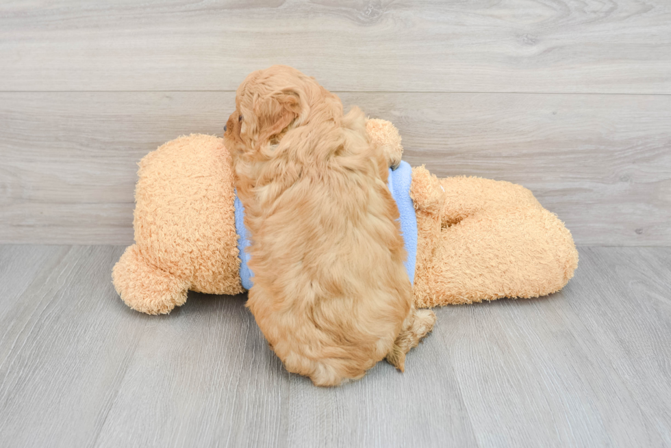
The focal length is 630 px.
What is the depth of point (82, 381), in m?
0.575
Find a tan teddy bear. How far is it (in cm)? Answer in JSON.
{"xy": [448, 232], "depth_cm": 69.6}
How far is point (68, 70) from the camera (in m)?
0.694
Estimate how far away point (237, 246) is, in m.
0.628
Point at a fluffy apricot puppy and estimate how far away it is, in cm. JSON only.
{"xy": [320, 230], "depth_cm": 53.0}
